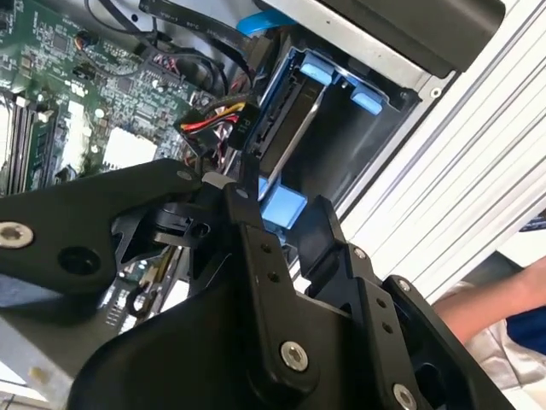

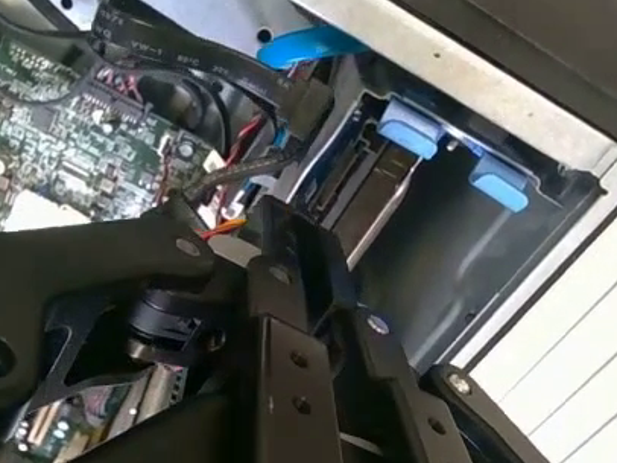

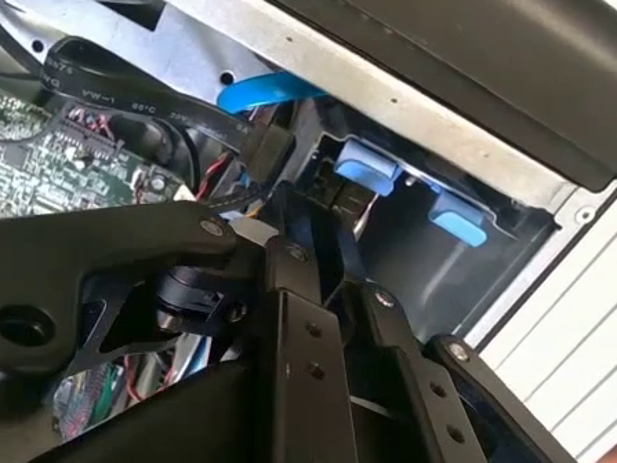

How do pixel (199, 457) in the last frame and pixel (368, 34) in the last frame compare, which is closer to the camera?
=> Pixel (199, 457) in the last frame.
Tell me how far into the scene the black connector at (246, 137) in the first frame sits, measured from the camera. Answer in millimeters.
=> Approx. 163mm.
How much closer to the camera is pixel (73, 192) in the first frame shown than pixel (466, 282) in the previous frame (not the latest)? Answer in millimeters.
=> 132mm.
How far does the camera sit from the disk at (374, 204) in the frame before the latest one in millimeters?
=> Approx. 184mm.
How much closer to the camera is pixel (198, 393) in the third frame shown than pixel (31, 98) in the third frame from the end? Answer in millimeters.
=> 240mm.
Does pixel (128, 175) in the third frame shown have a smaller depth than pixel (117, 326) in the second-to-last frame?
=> No.
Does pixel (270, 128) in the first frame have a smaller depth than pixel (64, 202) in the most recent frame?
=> Yes.
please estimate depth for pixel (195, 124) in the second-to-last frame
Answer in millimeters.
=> Approx. 312mm.
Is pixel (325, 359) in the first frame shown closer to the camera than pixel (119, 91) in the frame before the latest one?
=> Yes.
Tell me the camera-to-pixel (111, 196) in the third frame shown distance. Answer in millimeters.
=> Approx. 297mm.
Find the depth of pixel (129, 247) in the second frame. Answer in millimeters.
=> Approx. 99mm.
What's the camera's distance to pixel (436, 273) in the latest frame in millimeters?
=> Approx. 204mm.
